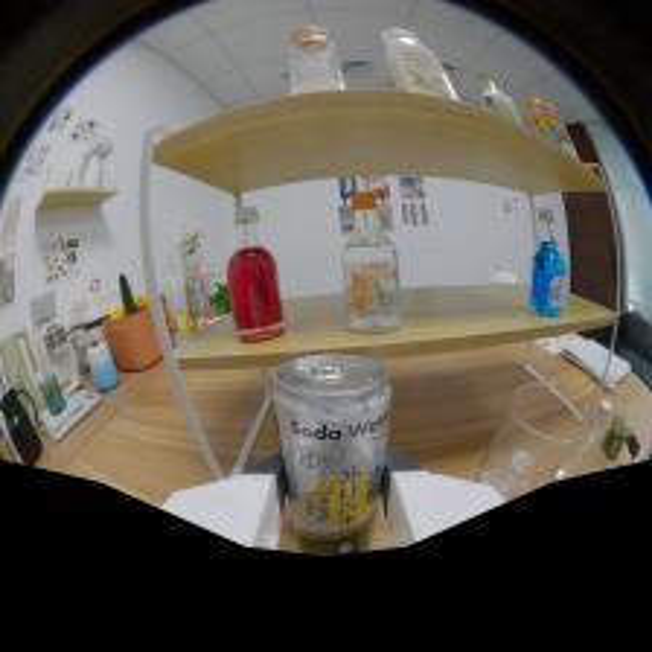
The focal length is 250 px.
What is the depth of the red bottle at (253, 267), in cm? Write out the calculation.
Real size ≈ 3.4 cm
Edges: (228, 271), (275, 265)
Size in pixels = √((275 − 228)² + (271 − 265)²) = 47 px
Depth = focal length × real size ÷ size in pixels = 250 × 3.4 ÷ 47 = 18.1 cm
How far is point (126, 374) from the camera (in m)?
0.516
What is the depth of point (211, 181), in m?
0.225
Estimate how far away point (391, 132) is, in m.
0.157
